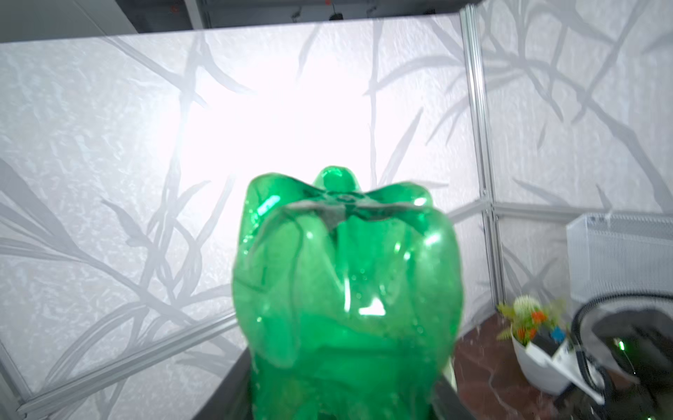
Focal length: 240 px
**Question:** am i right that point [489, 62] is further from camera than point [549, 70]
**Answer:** yes

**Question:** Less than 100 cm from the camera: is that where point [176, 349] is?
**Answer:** yes

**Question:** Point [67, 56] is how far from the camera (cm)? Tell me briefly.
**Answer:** I'd estimate 40.3 cm.

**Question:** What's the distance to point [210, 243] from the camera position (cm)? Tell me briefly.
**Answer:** About 51.7 cm.

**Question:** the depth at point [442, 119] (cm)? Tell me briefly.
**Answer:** Roughly 72.7 cm.

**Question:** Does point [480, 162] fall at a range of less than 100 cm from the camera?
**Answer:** yes

